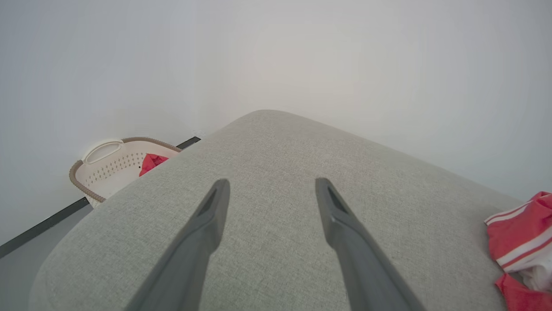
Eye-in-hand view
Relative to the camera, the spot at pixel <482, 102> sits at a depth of 47.6 centimeters.
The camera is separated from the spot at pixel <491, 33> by 41.0 centimeters.
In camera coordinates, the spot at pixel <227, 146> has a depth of 35.4 centimeters.
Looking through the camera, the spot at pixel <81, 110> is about 50.0 centimeters away.
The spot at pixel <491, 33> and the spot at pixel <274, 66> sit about 49.6 centimeters from each other.
